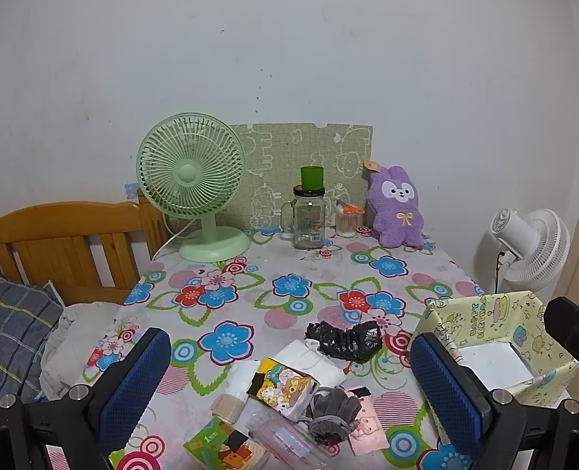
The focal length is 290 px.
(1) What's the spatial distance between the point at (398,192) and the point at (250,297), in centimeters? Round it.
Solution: around 45 cm
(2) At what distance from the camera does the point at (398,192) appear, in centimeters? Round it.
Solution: around 70 cm
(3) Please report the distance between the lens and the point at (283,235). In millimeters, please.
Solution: around 766 mm
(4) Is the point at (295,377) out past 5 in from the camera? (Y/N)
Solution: Y
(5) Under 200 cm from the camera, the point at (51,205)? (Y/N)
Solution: Y
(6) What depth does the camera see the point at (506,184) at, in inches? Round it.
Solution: around 31 in
